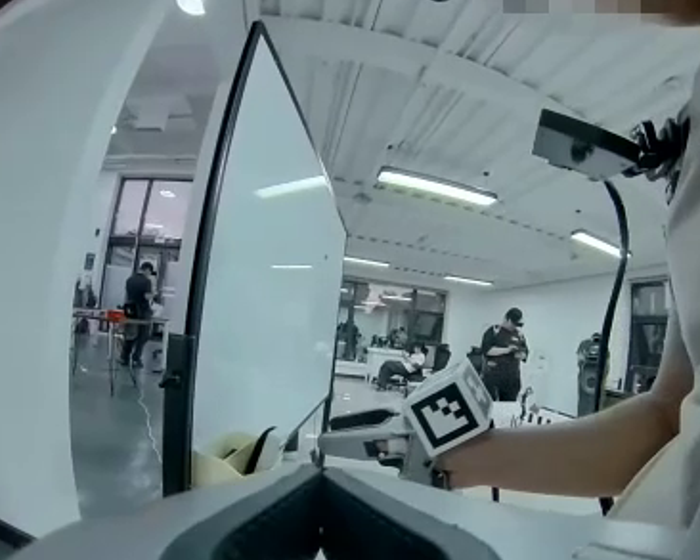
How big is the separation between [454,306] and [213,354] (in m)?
4.784

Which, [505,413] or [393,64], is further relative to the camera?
[505,413]

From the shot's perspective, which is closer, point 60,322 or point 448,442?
point 448,442

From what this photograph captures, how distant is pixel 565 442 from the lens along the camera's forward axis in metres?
0.250

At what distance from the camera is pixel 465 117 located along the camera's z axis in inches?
85.73

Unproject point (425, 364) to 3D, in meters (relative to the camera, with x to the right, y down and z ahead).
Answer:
(1.154, 1.240, 4.178)

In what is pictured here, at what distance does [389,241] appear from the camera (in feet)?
13.588

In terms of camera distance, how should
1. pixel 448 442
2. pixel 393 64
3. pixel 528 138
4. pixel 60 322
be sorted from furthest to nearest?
pixel 528 138 > pixel 393 64 > pixel 60 322 > pixel 448 442

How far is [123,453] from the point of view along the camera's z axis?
4.037ft

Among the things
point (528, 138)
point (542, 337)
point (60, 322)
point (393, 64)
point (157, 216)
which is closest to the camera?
point (60, 322)

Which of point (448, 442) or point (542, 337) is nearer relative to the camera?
point (448, 442)

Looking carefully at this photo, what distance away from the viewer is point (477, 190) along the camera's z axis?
2.615m

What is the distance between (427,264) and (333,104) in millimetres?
2668

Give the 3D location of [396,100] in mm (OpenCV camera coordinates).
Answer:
(376, -1392, 2118)

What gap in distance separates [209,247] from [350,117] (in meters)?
2.403

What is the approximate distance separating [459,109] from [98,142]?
2.331 metres

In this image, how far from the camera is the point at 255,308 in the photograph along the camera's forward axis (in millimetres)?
536

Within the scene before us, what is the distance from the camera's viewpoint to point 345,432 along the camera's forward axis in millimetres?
301

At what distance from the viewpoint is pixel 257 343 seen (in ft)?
1.811

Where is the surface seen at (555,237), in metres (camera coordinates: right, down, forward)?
(3.100, -0.715, 4.008)

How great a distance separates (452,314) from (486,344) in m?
1.434

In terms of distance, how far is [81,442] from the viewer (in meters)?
1.225

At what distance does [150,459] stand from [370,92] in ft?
9.538
